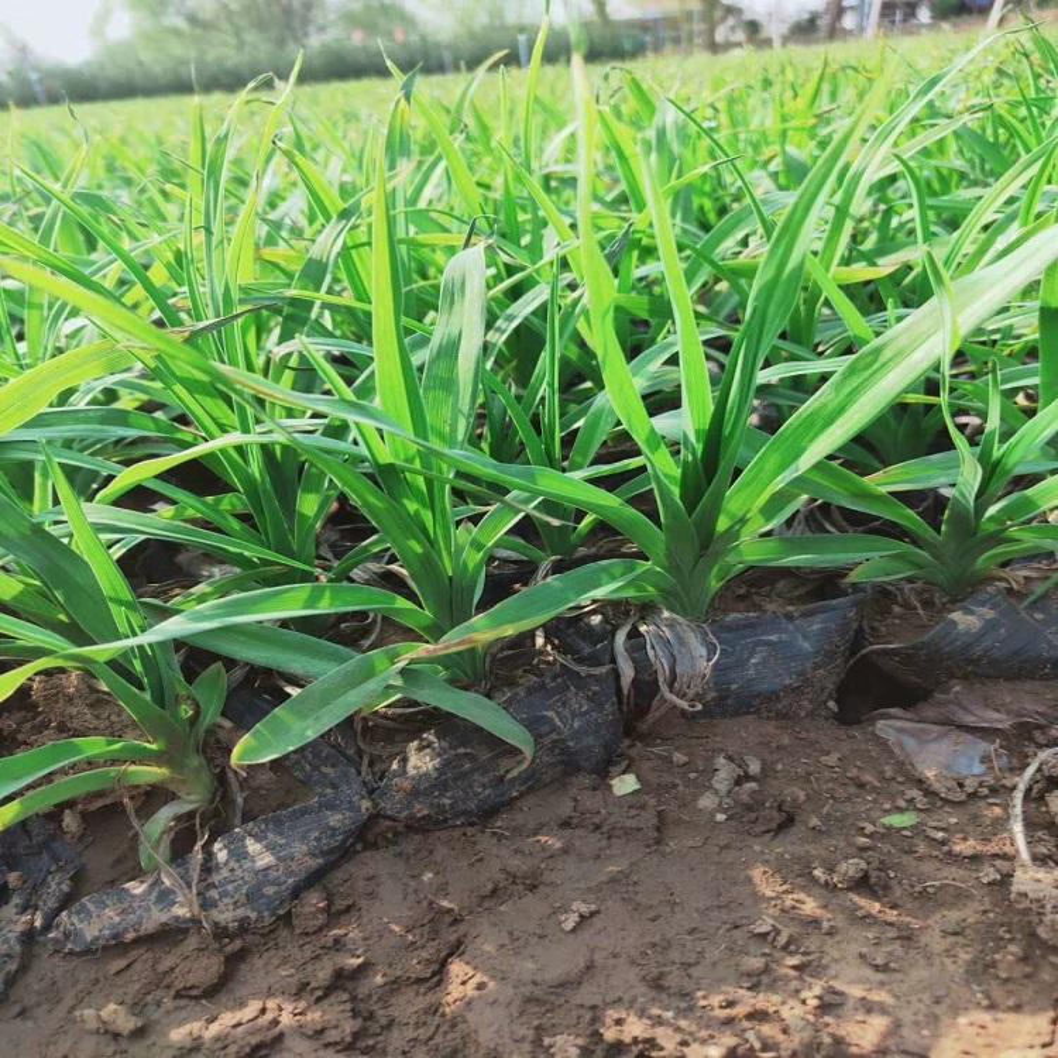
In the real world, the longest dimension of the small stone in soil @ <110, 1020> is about 27 mm.
